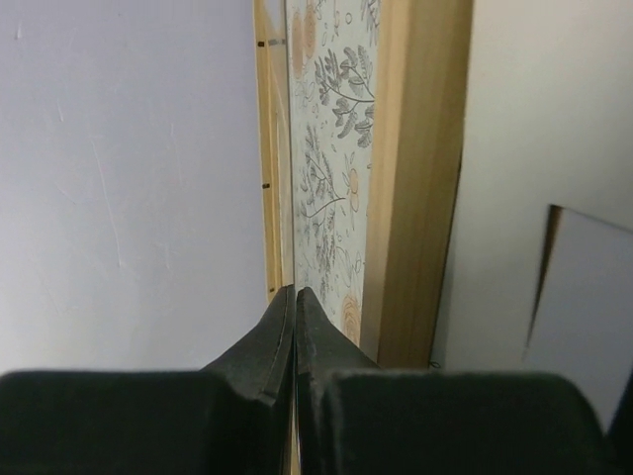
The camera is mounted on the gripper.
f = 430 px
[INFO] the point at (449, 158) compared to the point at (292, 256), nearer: The point at (449, 158)
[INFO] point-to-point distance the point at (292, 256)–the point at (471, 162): 29 cm
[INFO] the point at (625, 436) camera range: 6 cm
